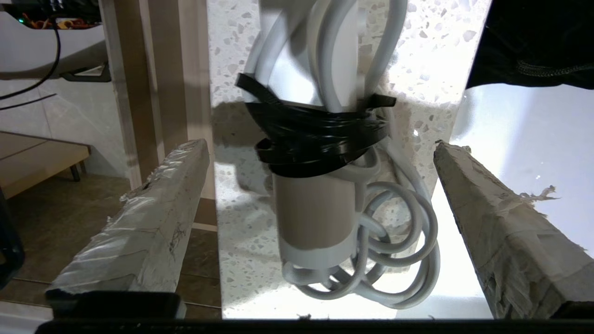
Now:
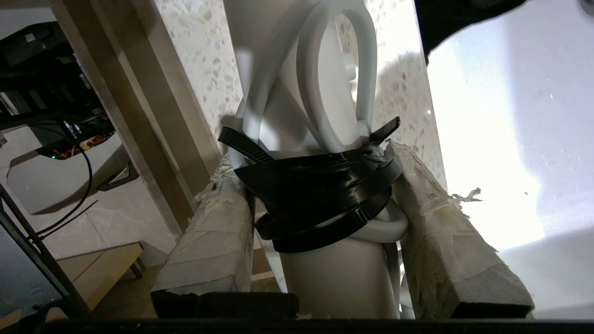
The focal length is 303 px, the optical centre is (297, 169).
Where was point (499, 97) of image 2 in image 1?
[493, 160]
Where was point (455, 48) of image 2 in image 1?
[478, 96]
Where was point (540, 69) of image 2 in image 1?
[540, 150]
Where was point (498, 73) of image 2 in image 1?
[502, 138]
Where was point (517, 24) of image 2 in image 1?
[541, 99]
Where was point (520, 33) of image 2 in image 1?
[540, 109]
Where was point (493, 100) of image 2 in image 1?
[487, 161]
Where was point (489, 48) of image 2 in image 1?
[506, 111]
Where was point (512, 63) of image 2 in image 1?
[519, 134]
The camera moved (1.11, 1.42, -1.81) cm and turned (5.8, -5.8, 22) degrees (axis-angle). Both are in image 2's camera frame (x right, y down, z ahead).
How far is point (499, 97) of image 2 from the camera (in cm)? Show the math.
Match in image 1: (493, 160)
Lens distortion: small
With the camera's turn undone = (493, 160) rotated by (-5.8, 5.8, -22) degrees = (523, 107)
Parallax in x = 523 - 499 = 24 px
Pixels from centre = 523 - 297 = 226 px
Depth = (focal length * move right - pixels from centre * move ahead) / parallax = (303 * 1.11 - 226 * (-1.81)) / 24 = (336.33 - (-409.06)) / 24 = 745.39 / 24 = 31.1 cm
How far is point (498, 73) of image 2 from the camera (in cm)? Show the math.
Match in image 1: (502, 138)
Lens distortion: small
With the camera's turn undone = (502, 138) rotated by (-5.8, 5.8, -22) degrees = (522, 82)
Parallax in x = 522 - 498 = 24 px
Pixels from centre = 522 - 297 = 225 px
Depth = (focal length * move right - pixels from centre * move ahead) / parallax = (303 * 1.11 - 225 * (-1.81)) / 24 = (336.33 - (-407.25)) / 24 = 743.58 / 24 = 31.0 cm
